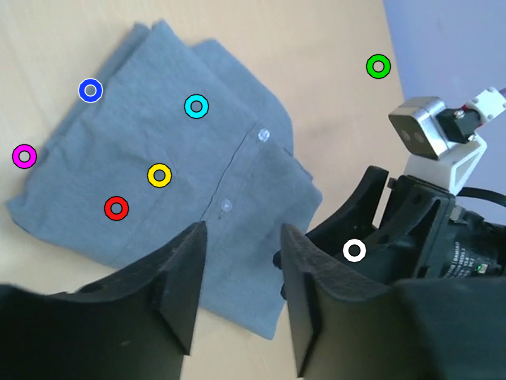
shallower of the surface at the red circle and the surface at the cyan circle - the surface at the red circle
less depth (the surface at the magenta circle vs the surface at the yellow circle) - the surface at the magenta circle
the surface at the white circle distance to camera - 8.2 in
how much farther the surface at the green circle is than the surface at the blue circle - 11.7 in
